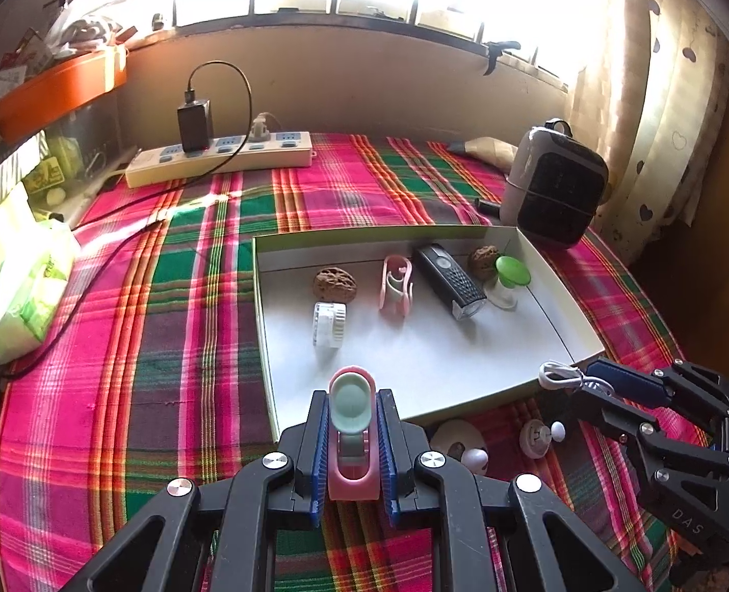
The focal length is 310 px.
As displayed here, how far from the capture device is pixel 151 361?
0.170 meters

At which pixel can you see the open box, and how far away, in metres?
(269, 381), 0.147 metres

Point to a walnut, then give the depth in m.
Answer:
(334, 284), 0.204 m

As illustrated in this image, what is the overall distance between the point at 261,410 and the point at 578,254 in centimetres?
40.9

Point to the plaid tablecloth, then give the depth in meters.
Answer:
(157,330), 0.187 meters

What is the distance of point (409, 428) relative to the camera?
0.092m

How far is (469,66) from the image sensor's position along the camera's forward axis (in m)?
0.460

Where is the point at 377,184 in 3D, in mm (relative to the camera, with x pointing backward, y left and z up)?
(-364, -16, 135)

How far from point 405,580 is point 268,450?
0.103 meters

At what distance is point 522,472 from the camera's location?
6.15 inches

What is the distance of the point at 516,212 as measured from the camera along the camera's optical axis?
1.007 feet

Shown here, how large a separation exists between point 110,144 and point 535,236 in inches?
26.10

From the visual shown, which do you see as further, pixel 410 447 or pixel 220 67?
pixel 220 67

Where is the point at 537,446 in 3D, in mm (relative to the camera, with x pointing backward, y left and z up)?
(-155, -107, -89)

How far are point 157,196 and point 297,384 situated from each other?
29.8 cm

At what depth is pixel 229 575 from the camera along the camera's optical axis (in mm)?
36

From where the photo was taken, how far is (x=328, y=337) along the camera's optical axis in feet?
0.590

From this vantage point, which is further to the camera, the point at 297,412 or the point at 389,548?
the point at 297,412

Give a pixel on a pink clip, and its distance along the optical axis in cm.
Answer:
(352, 462), 9.5 cm

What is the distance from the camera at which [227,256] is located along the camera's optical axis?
0.243 metres

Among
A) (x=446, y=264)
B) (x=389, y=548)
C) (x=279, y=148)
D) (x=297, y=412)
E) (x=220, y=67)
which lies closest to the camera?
(x=389, y=548)
